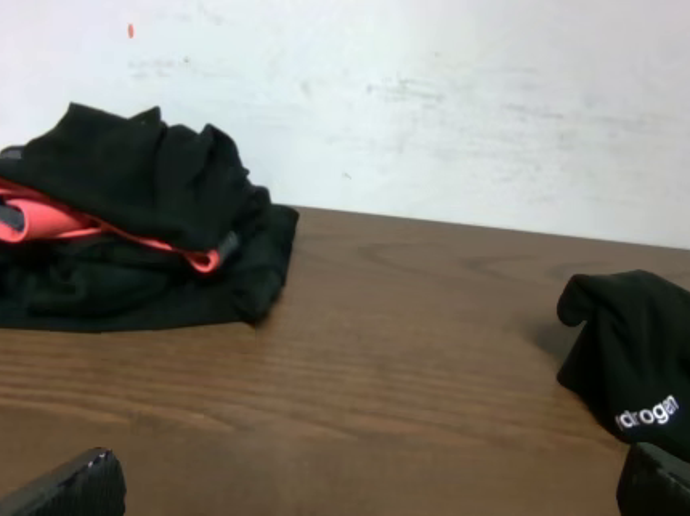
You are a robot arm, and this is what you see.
Question: To slide the white logo at (631, 419) toward the centre of the photo, which side of it should I push, left or right?
Answer: Right

Question: To spot the white logo at (631, 419) near the beginning of an edge-to-edge sweep of the photo, should the sweep begin at the left or right edge?
Answer: Right

